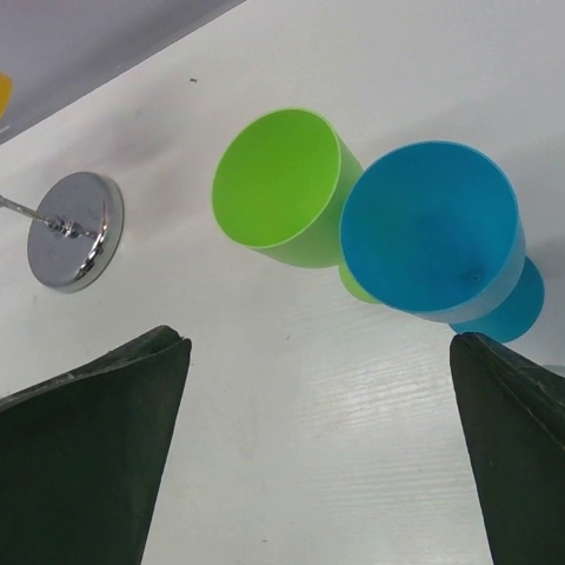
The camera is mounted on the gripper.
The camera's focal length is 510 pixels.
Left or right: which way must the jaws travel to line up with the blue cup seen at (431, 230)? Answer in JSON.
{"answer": "right"}
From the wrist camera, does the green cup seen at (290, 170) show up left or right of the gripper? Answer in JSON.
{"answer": "left"}
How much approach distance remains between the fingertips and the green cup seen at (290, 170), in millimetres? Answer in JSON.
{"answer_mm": 174}
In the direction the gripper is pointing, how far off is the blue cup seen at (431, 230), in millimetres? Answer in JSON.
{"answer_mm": 135}
